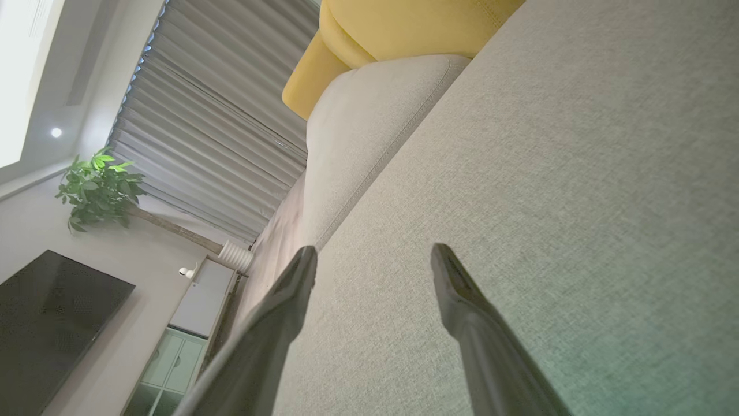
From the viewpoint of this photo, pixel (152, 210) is 3318 mm away.
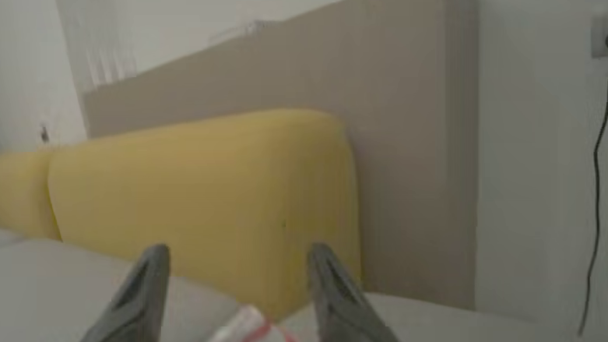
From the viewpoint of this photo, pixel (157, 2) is 1602 mm away.
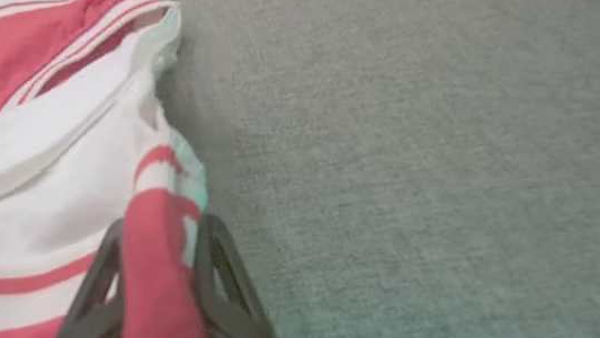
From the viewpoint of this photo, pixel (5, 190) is 128 mm away.
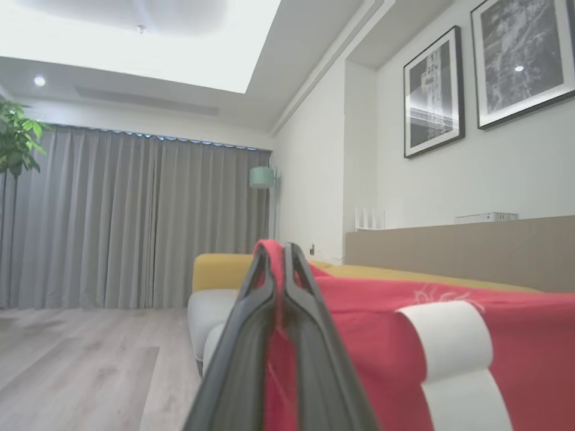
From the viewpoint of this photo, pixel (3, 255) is 2843 mm away.
